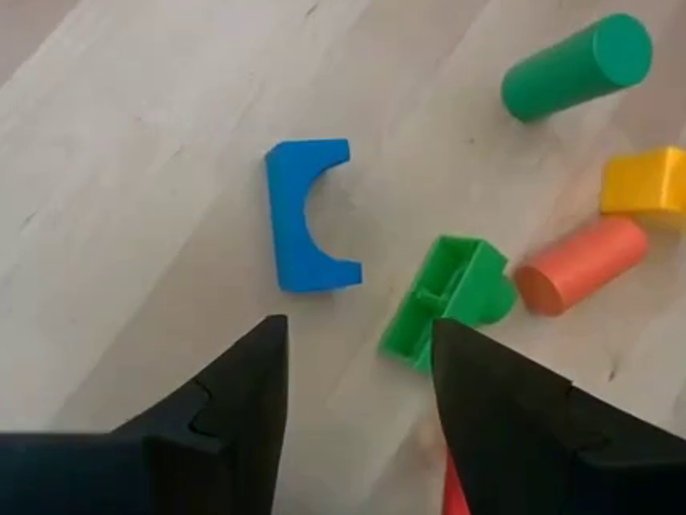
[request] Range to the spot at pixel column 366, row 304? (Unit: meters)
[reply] 0.251 m.
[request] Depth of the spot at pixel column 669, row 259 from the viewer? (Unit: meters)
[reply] 0.319 m.
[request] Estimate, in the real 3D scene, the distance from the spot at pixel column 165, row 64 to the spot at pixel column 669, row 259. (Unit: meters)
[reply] 0.297 m.
